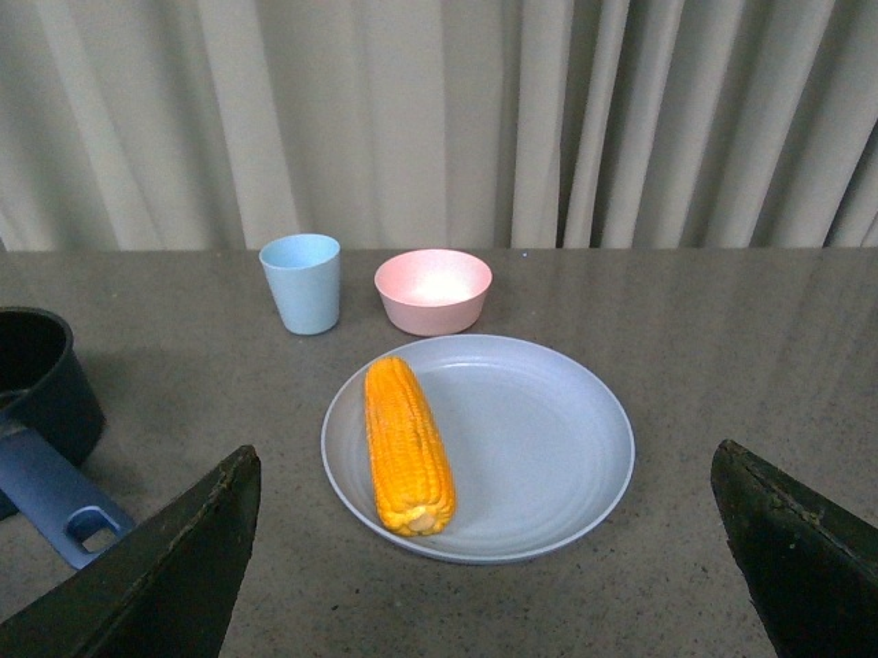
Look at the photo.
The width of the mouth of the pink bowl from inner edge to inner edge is 11.0 centimetres.
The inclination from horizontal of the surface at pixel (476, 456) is 1°.
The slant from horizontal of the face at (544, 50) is 87°.
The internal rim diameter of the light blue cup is 6.8 centimetres.
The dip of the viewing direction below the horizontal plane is 33°.
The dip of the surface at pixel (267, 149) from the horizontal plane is 84°.
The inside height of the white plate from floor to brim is 2.3 centimetres.
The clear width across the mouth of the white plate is 21.4 centimetres.
